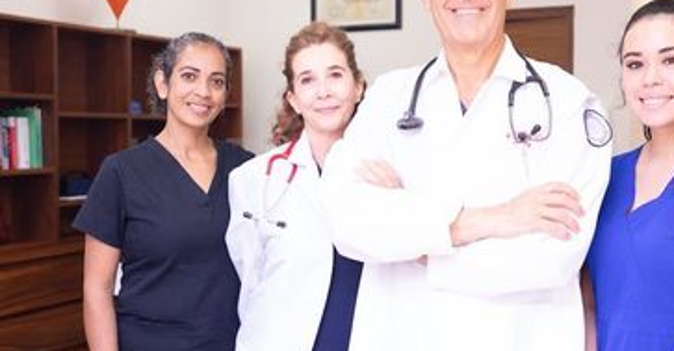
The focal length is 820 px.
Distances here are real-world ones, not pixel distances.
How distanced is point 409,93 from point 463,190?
0.74 ft

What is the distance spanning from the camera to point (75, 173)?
4.65 metres

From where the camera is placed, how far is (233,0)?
5967 millimetres

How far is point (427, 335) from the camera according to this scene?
4.57 ft

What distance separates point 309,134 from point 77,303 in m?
2.65

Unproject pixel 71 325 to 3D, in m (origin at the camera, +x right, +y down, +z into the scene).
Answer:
(-1.23, 0.70, 3.97)

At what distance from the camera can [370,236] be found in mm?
1321

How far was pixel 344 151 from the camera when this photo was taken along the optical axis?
148 centimetres

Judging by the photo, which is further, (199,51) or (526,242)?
(199,51)

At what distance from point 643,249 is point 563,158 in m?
0.20

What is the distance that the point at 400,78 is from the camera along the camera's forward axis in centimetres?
154

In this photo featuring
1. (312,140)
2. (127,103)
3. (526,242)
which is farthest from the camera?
(127,103)

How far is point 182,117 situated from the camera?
197 centimetres

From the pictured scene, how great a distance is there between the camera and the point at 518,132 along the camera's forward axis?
137 cm

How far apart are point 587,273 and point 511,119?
0.32 m

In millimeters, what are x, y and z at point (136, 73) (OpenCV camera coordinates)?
(-1209, -621, 5087)

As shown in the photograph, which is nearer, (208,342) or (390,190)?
(390,190)

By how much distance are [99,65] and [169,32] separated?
0.75 m

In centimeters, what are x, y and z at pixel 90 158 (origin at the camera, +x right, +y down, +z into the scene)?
(-140, -10, 480)

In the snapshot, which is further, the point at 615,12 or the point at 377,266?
the point at 615,12

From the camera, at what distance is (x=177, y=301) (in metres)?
1.88

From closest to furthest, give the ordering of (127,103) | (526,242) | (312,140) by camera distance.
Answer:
1. (526,242)
2. (312,140)
3. (127,103)

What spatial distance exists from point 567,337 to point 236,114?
14.2 feet
